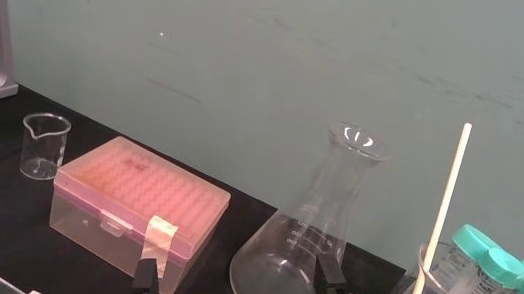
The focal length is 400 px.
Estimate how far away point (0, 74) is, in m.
0.444
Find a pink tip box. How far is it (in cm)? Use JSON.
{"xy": [115, 189], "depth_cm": 29.3}
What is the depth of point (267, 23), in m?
0.624
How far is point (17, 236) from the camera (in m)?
0.292
